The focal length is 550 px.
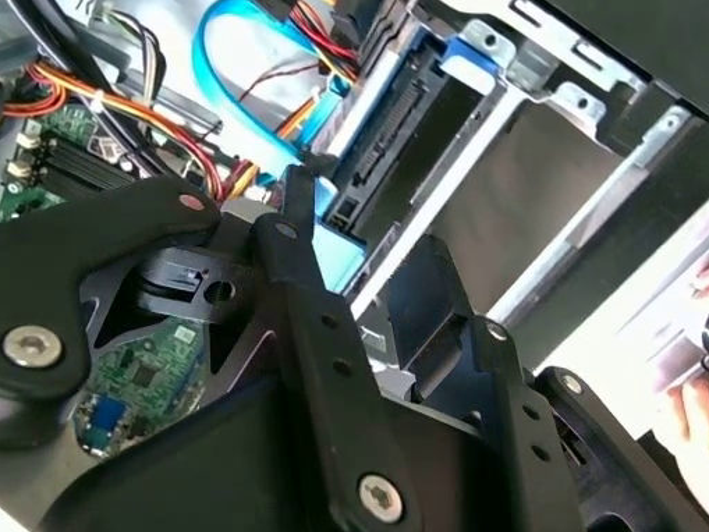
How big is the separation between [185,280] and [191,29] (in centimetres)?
24.9

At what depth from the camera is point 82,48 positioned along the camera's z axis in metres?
0.222

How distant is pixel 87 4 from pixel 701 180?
0.841 feet

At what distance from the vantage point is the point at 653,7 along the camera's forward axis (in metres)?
0.147

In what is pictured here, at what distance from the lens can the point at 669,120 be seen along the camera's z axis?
0.167m

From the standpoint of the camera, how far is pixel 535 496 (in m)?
0.078

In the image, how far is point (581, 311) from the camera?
0.194 m

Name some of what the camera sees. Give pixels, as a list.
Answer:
- blue ribbon cable (204, 70)

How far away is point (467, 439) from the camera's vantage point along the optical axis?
9.2 cm

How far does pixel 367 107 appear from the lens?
0.605 feet

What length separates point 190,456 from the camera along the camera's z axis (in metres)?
0.064

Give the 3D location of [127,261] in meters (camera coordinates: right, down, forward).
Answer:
(-0.038, -0.001, 0.089)

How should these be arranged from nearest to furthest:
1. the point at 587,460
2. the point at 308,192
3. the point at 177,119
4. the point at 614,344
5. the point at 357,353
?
the point at 357,353, the point at 587,460, the point at 308,192, the point at 177,119, the point at 614,344

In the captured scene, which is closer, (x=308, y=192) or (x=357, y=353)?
(x=357, y=353)

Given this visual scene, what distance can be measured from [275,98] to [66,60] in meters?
0.130

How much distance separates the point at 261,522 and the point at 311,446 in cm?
1.1

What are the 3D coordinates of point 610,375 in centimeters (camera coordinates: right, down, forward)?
(19.8, 8.5, 43.8)

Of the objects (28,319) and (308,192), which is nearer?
(28,319)
